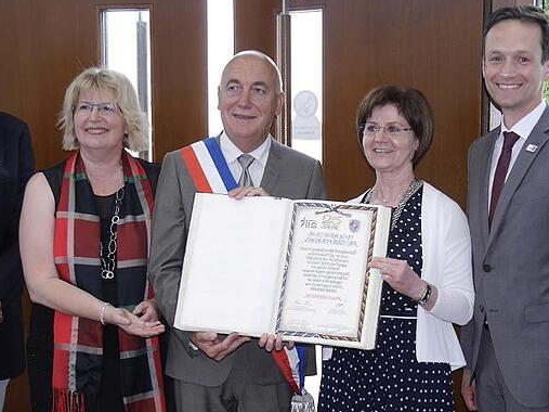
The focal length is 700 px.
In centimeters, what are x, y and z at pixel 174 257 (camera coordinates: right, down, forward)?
(-31, 16, 223)

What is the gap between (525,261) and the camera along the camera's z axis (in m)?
1.96

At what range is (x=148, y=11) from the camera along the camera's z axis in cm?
328

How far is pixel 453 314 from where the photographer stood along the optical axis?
2026 millimetres

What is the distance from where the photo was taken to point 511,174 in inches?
79.3

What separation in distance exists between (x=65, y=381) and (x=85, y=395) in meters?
0.08

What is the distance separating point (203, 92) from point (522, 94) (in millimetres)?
1619

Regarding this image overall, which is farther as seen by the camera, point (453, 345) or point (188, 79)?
point (188, 79)

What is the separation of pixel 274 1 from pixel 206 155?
1.16 metres

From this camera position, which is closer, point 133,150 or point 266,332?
point 266,332

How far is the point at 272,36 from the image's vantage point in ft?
10.5

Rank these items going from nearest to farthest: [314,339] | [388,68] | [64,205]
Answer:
1. [314,339]
2. [64,205]
3. [388,68]

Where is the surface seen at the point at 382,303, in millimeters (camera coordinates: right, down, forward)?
(331, 297, 2133)

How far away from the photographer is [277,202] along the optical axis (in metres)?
2.10

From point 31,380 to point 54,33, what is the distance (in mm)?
1663

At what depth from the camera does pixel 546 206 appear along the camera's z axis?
6.34 ft

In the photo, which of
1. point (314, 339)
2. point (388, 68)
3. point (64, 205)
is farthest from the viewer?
point (388, 68)

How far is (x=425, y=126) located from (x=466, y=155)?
81 centimetres

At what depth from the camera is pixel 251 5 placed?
3194 millimetres

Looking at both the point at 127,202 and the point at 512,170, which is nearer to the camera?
the point at 512,170

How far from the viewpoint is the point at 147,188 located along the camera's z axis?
2.46 meters

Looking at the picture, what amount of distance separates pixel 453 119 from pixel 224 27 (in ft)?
3.67

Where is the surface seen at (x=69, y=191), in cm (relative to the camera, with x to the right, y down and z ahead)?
(-68, -5, 239)
